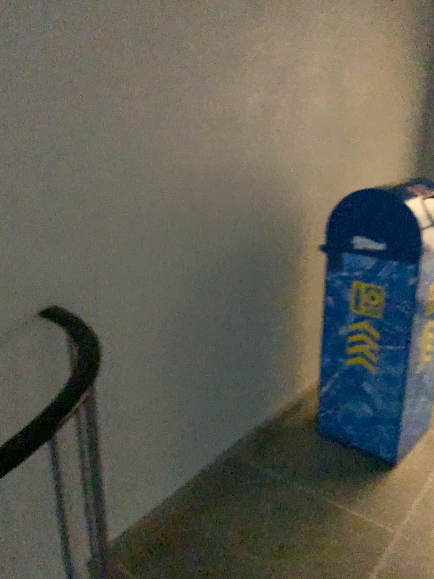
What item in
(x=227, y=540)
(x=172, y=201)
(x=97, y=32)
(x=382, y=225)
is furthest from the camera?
(x=382, y=225)

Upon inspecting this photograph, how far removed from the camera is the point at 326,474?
2.06 meters

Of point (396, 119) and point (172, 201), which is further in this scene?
point (396, 119)

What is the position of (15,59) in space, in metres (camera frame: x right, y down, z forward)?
(-0.43, -0.49, 1.10)

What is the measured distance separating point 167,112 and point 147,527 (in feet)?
4.40

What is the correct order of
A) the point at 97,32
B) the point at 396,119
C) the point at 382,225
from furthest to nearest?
1. the point at 396,119
2. the point at 382,225
3. the point at 97,32

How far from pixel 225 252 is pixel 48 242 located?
2.34 feet

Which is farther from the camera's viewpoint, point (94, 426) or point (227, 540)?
point (227, 540)

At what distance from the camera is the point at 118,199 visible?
139 cm

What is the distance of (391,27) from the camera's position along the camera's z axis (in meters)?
2.49

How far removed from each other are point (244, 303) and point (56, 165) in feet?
3.16

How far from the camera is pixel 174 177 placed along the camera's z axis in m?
1.54

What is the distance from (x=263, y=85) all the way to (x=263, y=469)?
4.76 ft

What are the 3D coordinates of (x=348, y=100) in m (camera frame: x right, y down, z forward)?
(0.57, -0.83, 2.28)

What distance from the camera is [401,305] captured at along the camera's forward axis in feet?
6.27

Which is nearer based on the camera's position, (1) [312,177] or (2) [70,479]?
(2) [70,479]

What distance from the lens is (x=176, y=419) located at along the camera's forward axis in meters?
1.80

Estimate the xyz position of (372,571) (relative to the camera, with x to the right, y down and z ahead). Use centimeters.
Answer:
(48, 88, 162)

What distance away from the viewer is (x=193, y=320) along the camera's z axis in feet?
5.79

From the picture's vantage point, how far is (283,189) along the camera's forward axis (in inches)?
79.8

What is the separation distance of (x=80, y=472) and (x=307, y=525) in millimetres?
826

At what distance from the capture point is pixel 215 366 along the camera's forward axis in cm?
192

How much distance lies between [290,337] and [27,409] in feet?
4.26
